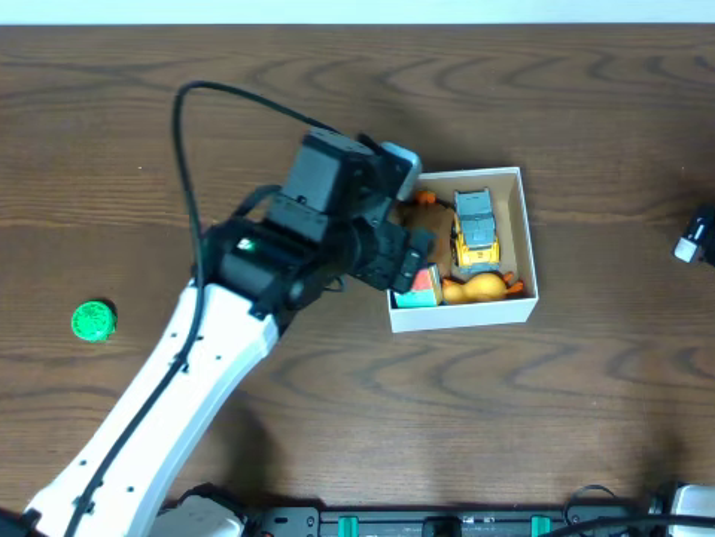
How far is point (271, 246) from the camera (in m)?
0.48
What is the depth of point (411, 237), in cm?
62.0
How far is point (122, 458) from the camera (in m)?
0.41
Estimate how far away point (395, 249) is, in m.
0.62
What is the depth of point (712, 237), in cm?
73.1
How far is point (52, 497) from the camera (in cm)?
39.5
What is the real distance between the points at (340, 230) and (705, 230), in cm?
42.7
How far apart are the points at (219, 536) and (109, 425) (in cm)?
25.9
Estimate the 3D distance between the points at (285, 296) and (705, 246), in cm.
48.6
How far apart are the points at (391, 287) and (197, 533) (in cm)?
27.7
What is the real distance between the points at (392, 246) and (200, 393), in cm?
24.8
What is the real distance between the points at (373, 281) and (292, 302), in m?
0.16
